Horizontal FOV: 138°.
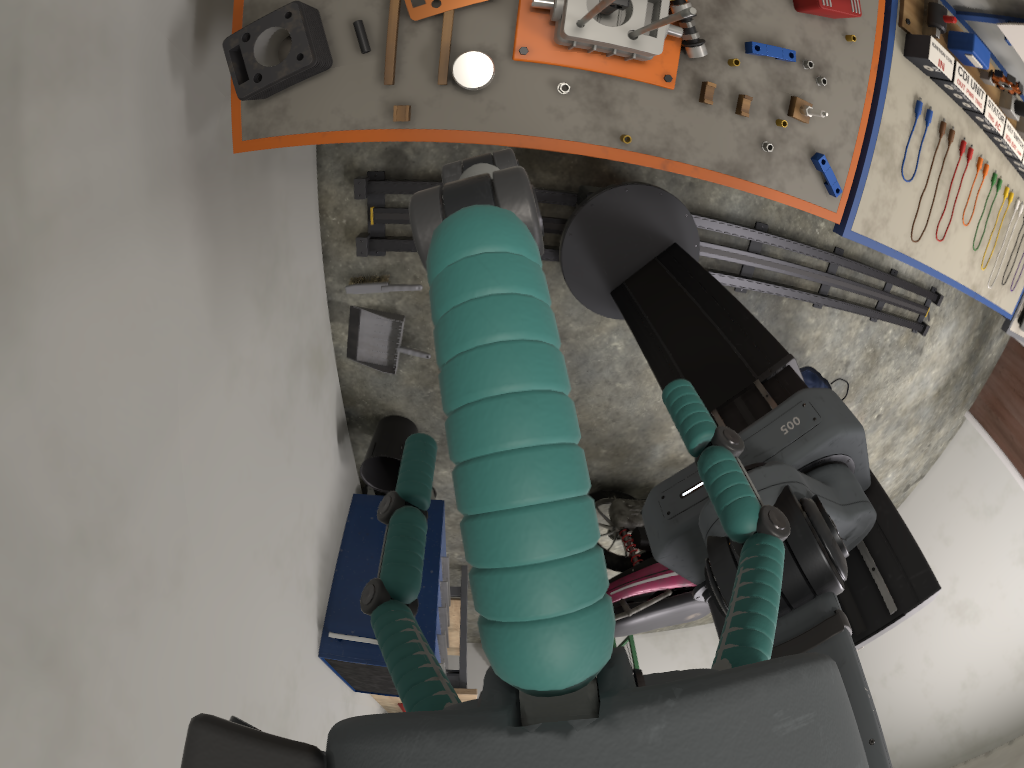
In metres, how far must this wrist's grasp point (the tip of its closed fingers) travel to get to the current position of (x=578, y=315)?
1.434

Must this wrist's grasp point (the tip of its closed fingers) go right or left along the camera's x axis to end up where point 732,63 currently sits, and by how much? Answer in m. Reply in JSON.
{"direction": "right", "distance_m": 0.294}

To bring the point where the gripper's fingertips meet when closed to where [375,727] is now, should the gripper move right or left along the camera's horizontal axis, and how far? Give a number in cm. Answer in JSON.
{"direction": "left", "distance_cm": 2.6}

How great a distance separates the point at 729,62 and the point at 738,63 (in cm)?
1.3

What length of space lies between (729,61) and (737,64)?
0.48 inches

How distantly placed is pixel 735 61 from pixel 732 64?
11 mm

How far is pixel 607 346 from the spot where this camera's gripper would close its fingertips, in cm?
153.2

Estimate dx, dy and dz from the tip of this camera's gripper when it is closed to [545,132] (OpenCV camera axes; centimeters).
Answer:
(3.6, -32.1, 31.9)

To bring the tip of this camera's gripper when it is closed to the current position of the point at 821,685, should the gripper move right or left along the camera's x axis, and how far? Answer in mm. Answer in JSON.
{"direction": "right", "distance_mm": 32}

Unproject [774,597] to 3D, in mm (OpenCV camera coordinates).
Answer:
(76, 62, 96)

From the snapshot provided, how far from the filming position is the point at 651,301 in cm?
106.4

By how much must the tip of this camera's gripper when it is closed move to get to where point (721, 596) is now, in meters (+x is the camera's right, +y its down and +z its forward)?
(0.152, 0.175, 0.096)

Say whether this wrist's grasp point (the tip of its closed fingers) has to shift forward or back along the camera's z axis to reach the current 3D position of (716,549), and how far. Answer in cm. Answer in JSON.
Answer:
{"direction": "forward", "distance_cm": 11.6}

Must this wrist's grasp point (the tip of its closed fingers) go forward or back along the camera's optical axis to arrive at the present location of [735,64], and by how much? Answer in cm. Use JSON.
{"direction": "forward", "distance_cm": 24.0}

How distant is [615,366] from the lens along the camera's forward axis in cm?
171.7

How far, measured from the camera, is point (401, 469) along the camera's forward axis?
0.182 metres

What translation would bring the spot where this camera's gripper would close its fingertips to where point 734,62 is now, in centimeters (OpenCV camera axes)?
(30.3, -43.8, 24.1)

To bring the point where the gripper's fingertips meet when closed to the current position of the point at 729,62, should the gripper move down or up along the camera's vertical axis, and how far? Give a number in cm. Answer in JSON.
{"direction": "up", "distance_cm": 43.4}

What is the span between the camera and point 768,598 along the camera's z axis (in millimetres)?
95

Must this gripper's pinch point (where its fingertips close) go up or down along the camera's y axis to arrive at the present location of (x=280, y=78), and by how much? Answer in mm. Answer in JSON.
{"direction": "up", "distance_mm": 356}
